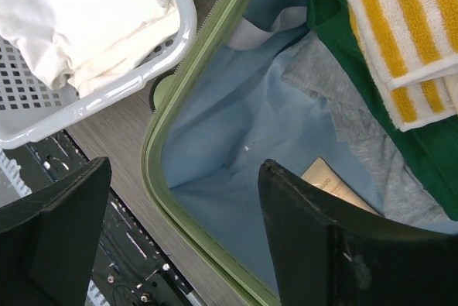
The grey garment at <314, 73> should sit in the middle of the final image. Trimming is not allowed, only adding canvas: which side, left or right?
Right.
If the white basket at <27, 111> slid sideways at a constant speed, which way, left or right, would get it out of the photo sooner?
Left.
